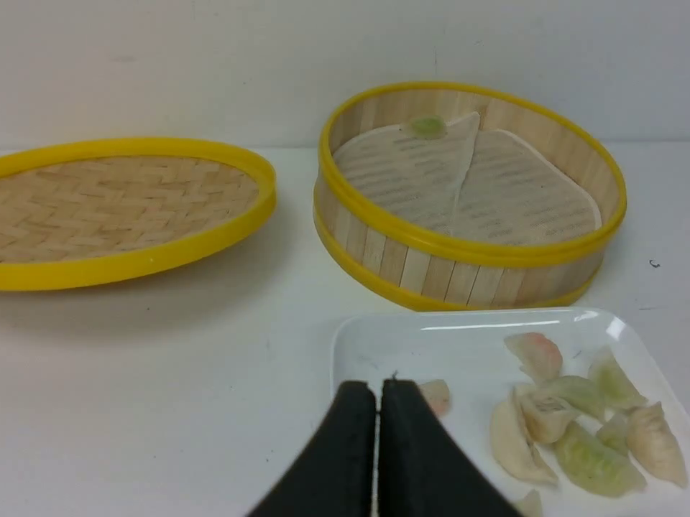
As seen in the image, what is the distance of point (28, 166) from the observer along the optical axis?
56.6 cm

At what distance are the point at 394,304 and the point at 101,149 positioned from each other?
0.990 feet

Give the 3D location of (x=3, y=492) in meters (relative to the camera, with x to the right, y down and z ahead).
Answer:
(-0.184, 0.126, 0.356)

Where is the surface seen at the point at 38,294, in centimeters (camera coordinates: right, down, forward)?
(-21.8, 2.5, 47.1)

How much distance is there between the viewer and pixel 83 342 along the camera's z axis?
443 mm

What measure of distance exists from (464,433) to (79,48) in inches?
17.54

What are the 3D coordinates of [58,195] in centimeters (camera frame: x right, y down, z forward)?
(-23.5, -5.2, 54.4)

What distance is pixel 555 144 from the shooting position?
63.7 centimetres

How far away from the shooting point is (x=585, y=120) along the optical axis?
0.74 m

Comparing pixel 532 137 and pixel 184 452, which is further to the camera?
pixel 532 137

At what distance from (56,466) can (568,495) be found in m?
0.30

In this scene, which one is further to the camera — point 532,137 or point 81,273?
point 532,137

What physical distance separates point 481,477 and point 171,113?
23.32 inches

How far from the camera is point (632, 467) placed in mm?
400

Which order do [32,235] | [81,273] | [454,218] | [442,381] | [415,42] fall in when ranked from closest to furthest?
[81,273], [442,381], [32,235], [454,218], [415,42]

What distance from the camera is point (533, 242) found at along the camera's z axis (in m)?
0.54

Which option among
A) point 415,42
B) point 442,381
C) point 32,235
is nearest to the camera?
point 442,381

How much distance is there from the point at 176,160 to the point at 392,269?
23.2 cm

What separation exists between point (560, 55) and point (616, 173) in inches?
6.96

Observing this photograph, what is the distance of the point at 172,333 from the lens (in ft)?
1.50

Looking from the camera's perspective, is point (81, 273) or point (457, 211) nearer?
point (81, 273)

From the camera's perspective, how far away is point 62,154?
58.2 centimetres

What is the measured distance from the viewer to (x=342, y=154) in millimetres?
607
